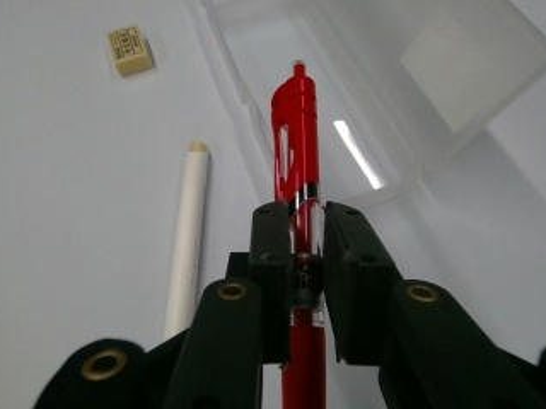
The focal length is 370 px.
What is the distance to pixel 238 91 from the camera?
24.1cm

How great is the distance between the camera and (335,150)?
8.60 inches

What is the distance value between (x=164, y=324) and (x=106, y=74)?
178 mm

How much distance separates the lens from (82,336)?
17.4 cm

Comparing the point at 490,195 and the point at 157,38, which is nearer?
the point at 490,195

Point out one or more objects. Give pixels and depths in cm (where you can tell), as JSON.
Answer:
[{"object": "open clear plastic case", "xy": [350, 94]}, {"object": "white stick", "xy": [188, 230], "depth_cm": 18.7}, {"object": "small tan eraser", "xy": [130, 50], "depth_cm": 24.4}, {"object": "red pen", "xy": [294, 137], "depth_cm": 10.1}]

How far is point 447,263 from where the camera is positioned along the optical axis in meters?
0.19

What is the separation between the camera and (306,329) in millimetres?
87

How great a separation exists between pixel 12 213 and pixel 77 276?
0.06 meters

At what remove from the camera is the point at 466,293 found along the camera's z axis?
0.18 m

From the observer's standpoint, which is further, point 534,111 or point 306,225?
point 534,111

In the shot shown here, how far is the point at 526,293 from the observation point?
0.587 ft

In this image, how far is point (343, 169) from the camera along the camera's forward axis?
8.36 inches

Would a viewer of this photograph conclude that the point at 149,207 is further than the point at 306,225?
Yes

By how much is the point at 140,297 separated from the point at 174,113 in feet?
0.38

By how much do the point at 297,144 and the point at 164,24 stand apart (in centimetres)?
22.7

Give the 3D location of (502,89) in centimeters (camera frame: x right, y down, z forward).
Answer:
(9.4, -4.8, 15.3)

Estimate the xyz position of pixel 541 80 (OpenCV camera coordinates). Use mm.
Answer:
(173, -80, 240)
